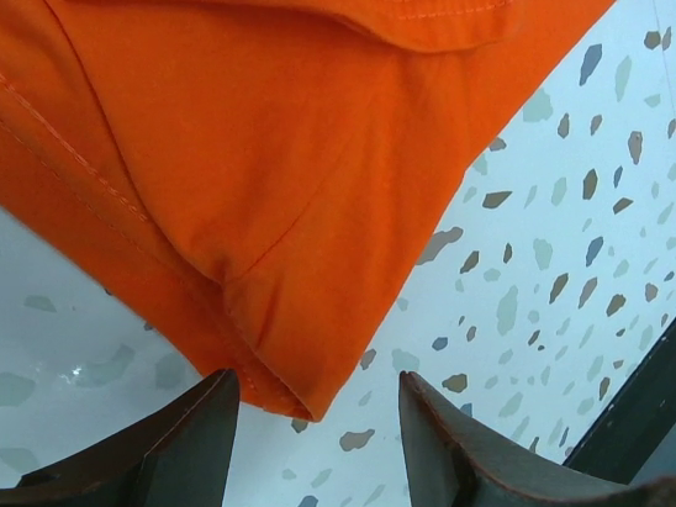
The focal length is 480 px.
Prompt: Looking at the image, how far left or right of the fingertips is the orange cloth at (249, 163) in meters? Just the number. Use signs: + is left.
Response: 0.020

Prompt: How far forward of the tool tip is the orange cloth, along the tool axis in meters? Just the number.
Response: 0.046

